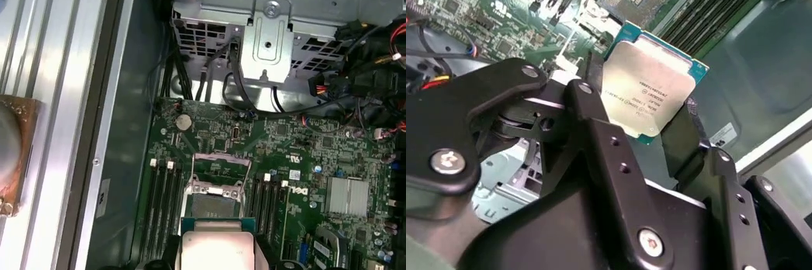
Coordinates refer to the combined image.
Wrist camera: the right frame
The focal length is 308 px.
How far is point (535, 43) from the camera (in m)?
0.30
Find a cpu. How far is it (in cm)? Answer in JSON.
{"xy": [650, 92], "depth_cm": 14.5}
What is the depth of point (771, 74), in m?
0.22
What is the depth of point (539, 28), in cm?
29.4
